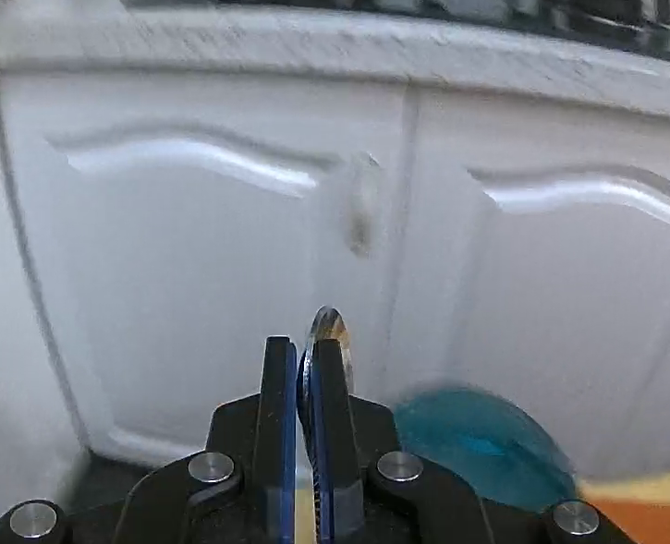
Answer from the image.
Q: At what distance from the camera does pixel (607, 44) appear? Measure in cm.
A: Roughly 50.9cm
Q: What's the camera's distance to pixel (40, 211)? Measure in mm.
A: Roughly 607mm
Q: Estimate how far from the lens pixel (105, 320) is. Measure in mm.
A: Roughly 695mm
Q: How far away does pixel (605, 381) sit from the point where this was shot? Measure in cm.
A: Roughly 68.8cm
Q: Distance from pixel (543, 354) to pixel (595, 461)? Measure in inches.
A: Roughly 10.8in
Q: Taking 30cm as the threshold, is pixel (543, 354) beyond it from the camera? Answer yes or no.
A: Yes
